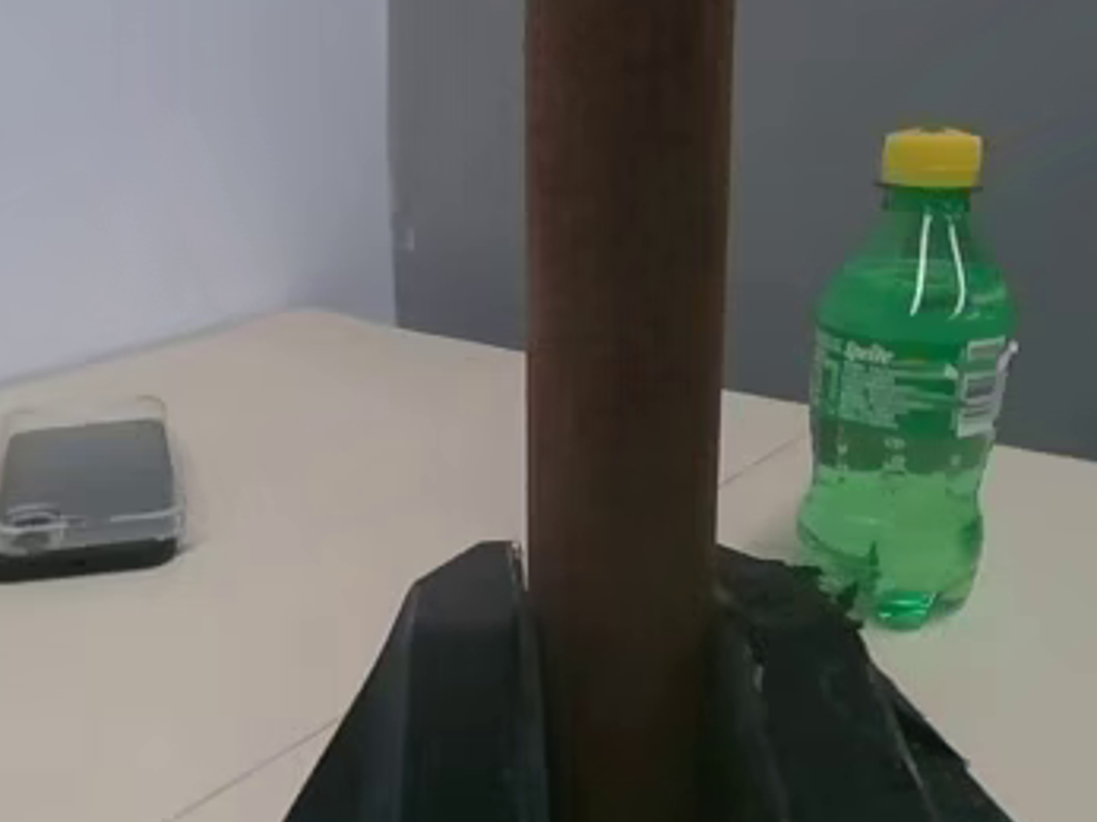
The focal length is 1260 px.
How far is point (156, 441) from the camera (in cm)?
59.1
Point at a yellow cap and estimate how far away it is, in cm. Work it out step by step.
Pixel: (921, 156)
Edges: (883, 159), (981, 159)
Size in pixels = 981 − 883 = 98 px
True size ≈ 2.9 cm
Distance from the camera = focal length × true size / size in pixels = 1260 × 2.9 / 98 = 37.3 cm
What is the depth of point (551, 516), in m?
0.079
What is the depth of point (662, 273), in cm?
7.3
